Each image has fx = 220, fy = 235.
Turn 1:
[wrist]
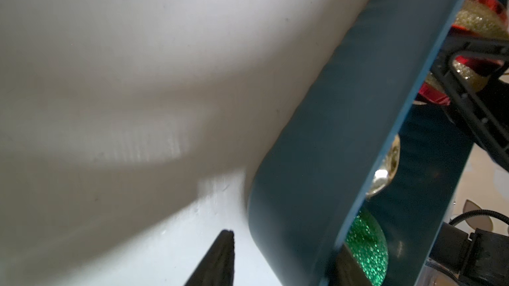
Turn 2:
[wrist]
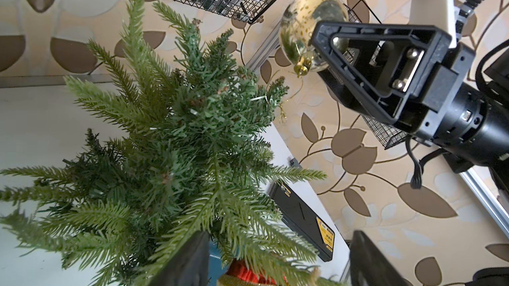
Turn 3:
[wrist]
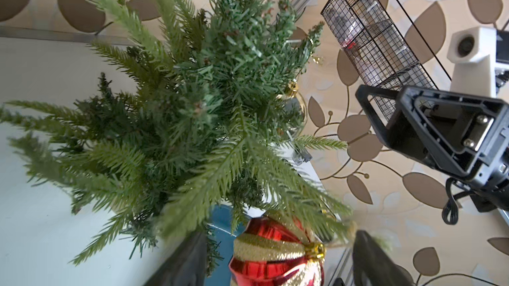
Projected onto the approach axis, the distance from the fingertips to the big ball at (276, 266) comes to 27 mm.
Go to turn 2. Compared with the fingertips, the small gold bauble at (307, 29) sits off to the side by 21 mm right.
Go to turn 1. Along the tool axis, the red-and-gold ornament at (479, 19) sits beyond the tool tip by 80 mm.
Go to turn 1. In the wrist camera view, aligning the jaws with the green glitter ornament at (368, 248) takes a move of 55 mm right and 42 mm down.
